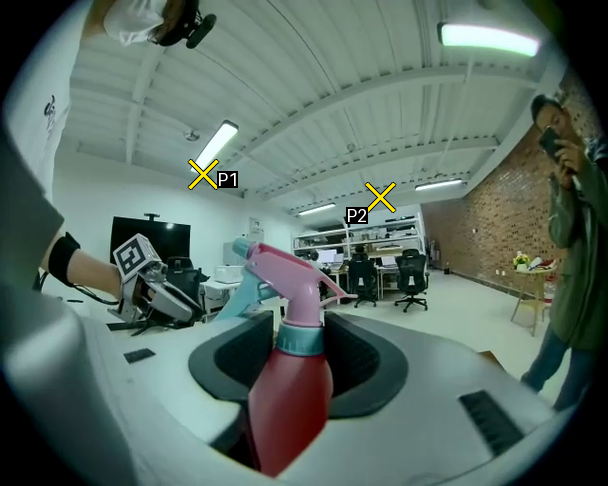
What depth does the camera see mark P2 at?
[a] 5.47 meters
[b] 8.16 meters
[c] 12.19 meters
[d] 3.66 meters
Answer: d
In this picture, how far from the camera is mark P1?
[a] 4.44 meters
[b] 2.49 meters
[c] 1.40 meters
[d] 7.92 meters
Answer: b
